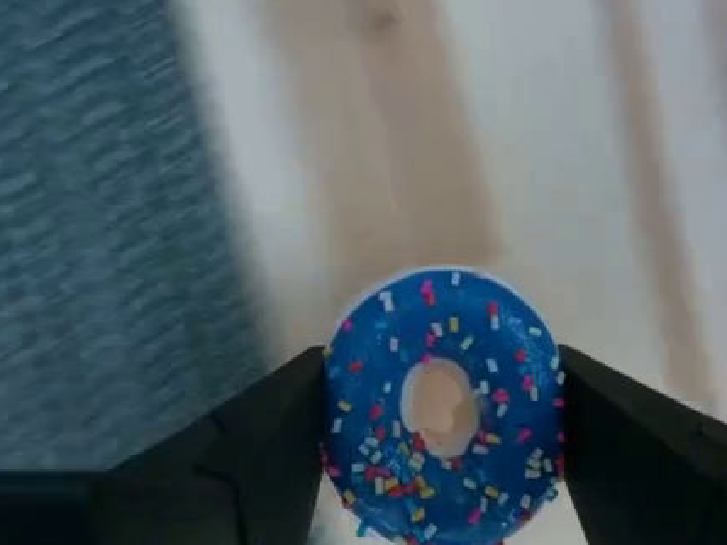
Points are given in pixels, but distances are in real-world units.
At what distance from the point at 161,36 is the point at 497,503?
0.378ft

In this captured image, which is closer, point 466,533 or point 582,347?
point 466,533

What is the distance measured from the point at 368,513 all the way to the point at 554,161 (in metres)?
0.084

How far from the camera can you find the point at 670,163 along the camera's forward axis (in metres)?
0.121

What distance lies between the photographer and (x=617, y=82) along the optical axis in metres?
0.121

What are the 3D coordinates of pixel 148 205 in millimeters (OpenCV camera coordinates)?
(-47, -15, 123)

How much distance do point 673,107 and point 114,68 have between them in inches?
4.90

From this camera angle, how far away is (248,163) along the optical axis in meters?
0.122

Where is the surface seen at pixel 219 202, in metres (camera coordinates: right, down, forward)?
(-0.031, -0.015, 0.123)

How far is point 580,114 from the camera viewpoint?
0.121 meters

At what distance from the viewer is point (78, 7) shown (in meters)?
0.121

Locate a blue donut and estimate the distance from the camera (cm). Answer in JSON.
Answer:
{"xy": [443, 410], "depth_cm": 8.8}

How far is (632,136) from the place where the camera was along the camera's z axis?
0.121 meters

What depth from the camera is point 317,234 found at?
0.402ft

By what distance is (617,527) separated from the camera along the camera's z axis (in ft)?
0.244

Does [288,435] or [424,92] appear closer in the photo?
[288,435]

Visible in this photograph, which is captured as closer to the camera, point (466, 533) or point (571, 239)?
point (466, 533)

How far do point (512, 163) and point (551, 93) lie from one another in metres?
0.018
